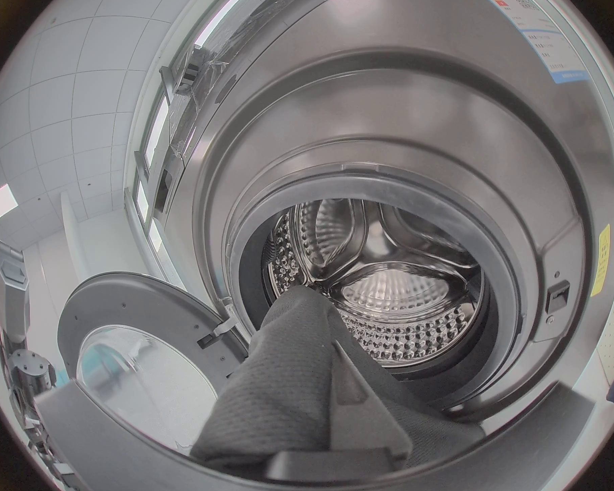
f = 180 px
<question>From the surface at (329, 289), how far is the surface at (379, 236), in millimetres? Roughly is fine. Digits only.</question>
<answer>236</answer>
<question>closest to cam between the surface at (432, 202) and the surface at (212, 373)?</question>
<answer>surface at (432, 202)</answer>
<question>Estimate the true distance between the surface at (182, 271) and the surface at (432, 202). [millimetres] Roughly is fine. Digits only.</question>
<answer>400</answer>
